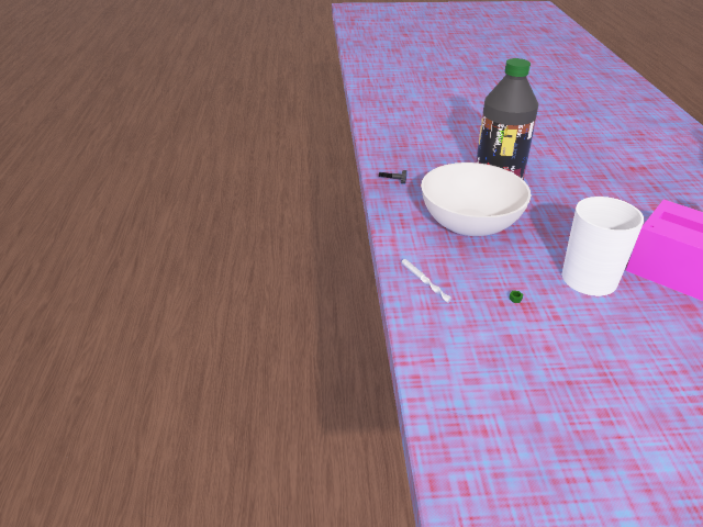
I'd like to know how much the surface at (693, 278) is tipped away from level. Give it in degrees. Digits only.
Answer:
90
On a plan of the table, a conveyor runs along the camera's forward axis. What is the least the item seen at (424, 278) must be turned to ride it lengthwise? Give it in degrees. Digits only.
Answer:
33
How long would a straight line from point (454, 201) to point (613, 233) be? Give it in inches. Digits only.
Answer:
9.3
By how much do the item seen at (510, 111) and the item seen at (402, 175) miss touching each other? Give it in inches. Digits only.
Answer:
3.7
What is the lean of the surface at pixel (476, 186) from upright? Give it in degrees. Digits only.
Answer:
34
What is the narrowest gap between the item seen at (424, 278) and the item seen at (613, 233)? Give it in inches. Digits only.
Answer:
5.4
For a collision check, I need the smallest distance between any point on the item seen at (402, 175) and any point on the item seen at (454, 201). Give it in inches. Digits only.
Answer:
2.4
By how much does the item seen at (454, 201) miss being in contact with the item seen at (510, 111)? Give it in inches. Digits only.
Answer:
0.7
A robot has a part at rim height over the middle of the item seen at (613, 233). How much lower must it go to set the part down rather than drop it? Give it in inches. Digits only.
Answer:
3.4
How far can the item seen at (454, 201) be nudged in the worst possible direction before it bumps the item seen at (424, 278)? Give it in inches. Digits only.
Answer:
2.7
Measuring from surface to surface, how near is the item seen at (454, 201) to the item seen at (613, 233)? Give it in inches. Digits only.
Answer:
2.6
